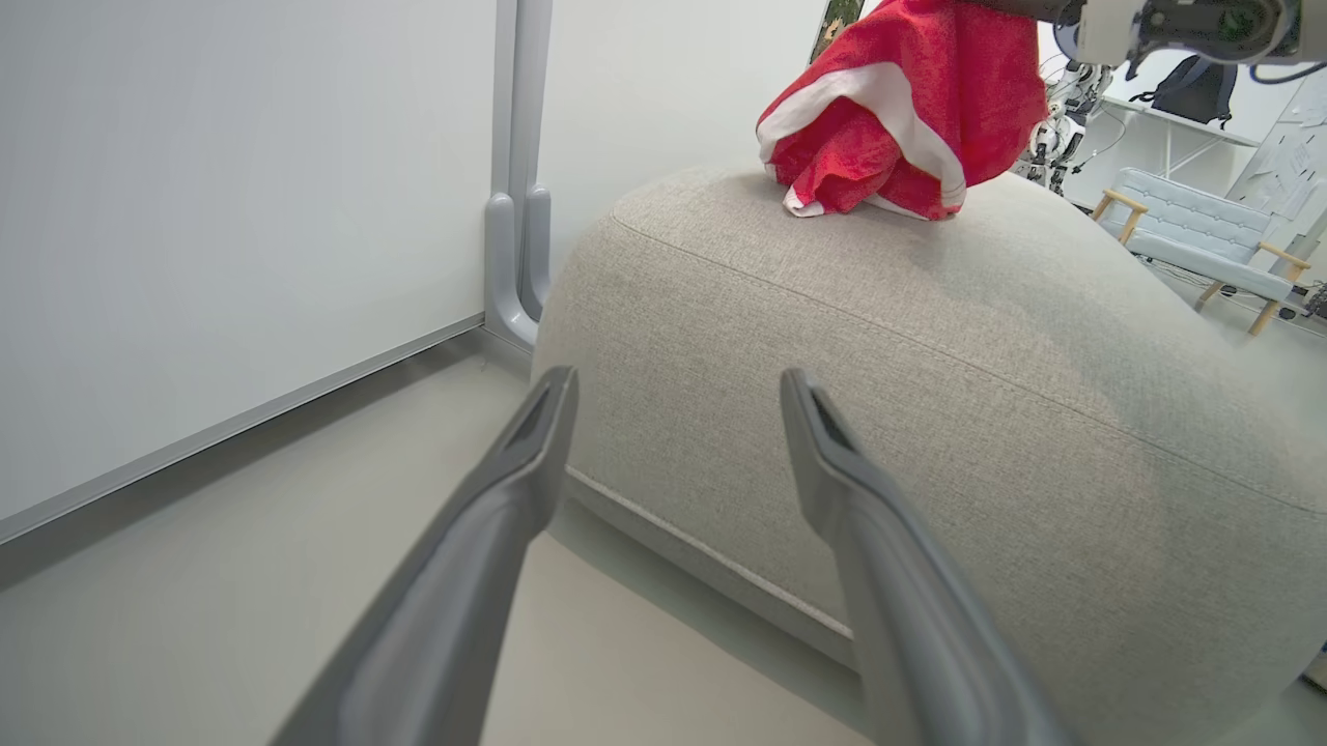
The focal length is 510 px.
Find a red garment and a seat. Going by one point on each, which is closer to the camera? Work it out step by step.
Red garment: at (905, 117), depth ~ 33.5 cm
Seat: at (1182, 226), depth ~ 185.9 cm
Comparison: 33.5 < 185.9
Answer: red garment
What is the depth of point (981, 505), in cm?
28.5
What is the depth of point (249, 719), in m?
0.325
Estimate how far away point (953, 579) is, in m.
0.065
